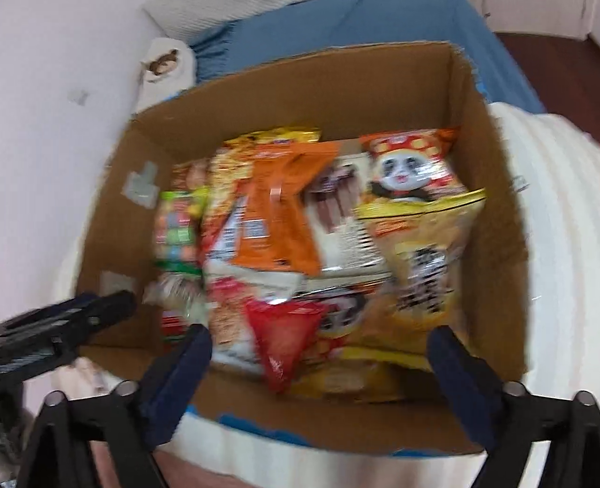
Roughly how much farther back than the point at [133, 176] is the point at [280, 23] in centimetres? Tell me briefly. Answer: by 70.0 cm
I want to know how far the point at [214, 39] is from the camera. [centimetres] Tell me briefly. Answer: The point at [214, 39] sits about 120.5 cm away.
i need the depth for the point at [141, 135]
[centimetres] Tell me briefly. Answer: I'd estimate 29.7 cm.
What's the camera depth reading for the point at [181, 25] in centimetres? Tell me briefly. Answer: Roughly 122.5 cm from the viewpoint.
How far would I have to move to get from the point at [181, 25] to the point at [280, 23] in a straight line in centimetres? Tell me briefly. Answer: Best guess: 73.6 cm.
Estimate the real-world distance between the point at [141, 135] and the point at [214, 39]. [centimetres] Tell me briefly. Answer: My estimate is 134.8 cm.
